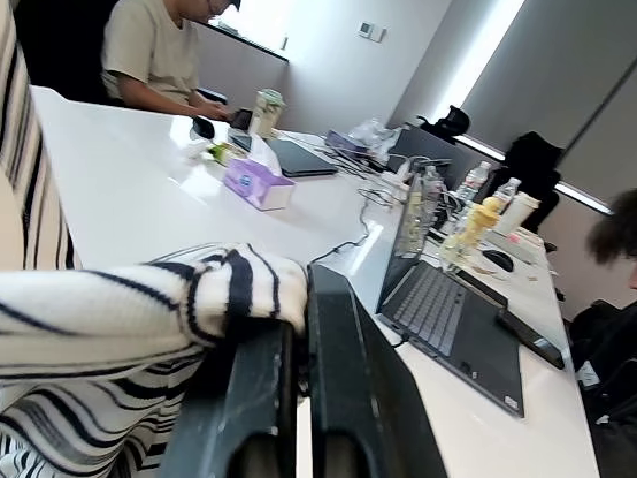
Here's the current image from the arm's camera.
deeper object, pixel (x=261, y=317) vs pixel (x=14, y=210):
Pixel (x=14, y=210)
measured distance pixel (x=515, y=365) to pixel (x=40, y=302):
76 cm
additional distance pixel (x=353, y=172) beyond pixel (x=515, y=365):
80 cm
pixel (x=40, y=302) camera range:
7 cm
